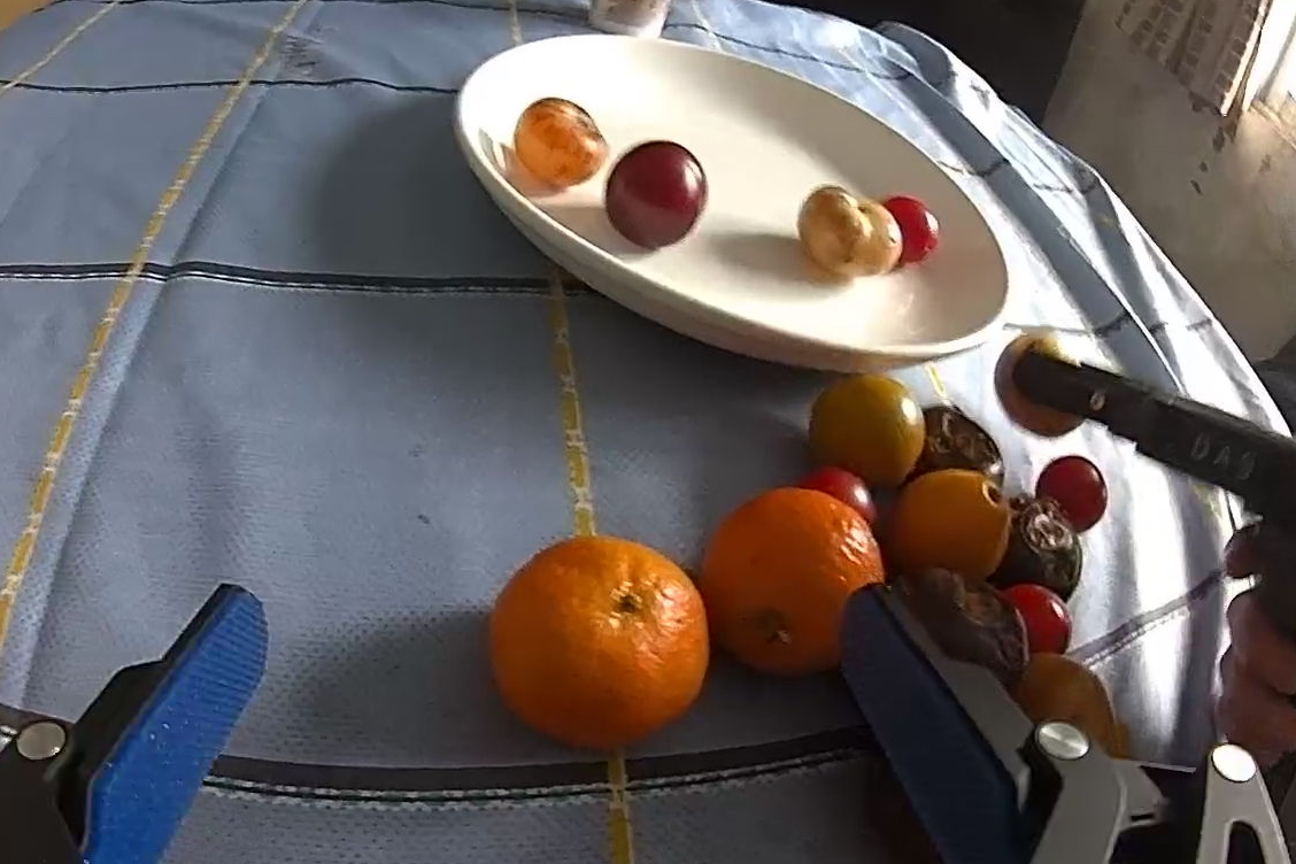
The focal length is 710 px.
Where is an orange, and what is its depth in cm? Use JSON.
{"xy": [599, 639], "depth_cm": 13.1}
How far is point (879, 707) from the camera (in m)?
0.090
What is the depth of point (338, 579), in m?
0.169
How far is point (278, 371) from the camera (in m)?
0.210
